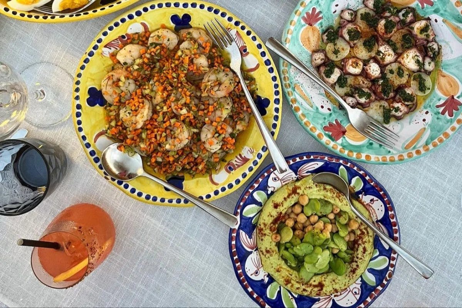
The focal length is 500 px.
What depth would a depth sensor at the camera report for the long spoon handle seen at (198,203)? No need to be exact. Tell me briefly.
Close to 623 millimeters.
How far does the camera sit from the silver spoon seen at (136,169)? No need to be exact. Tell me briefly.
Depth: 630 millimeters.
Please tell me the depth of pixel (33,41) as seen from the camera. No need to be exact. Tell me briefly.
Roughly 696 millimeters.
